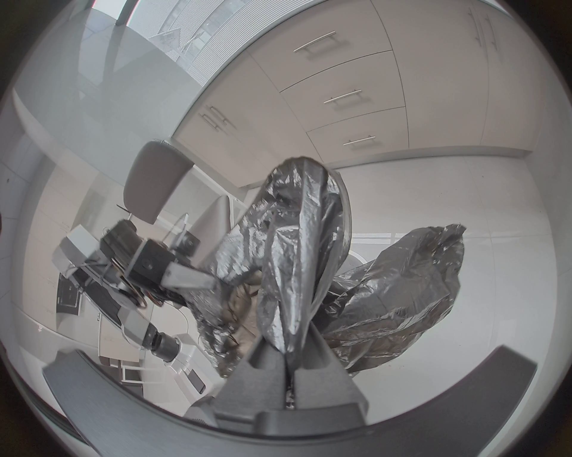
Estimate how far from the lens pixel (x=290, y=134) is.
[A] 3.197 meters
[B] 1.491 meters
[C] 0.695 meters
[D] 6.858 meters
C
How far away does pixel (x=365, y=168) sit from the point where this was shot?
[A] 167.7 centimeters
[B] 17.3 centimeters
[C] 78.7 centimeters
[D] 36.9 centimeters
C
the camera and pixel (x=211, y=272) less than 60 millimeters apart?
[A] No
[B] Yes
A
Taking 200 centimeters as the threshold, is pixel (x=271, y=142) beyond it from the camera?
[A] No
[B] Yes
A
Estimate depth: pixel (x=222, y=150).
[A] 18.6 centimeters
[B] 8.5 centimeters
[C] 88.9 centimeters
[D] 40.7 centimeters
C
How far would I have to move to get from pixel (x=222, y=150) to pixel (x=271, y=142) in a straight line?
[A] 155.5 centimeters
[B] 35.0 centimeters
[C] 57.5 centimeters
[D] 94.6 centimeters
B
